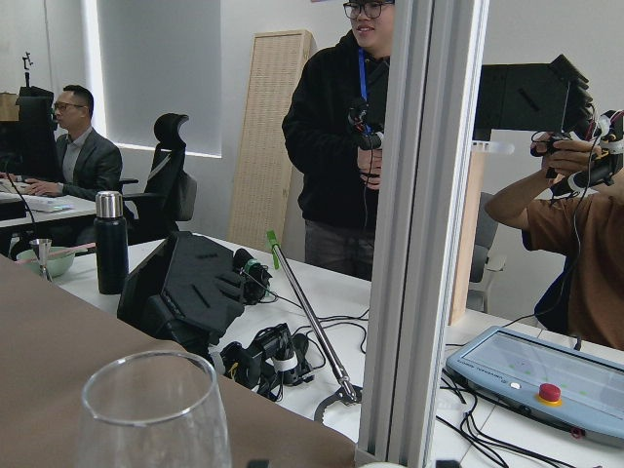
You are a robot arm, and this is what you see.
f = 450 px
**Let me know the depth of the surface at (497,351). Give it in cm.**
83.0 cm.

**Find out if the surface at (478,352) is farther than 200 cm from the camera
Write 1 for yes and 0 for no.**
0

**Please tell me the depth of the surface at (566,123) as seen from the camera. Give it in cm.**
82.4 cm.

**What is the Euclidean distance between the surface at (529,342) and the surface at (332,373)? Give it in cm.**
39.3 cm.

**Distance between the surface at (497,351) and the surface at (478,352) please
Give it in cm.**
3.9 cm.

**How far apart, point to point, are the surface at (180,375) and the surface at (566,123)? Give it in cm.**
83.6 cm.

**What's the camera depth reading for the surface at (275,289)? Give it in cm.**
115.6 cm.

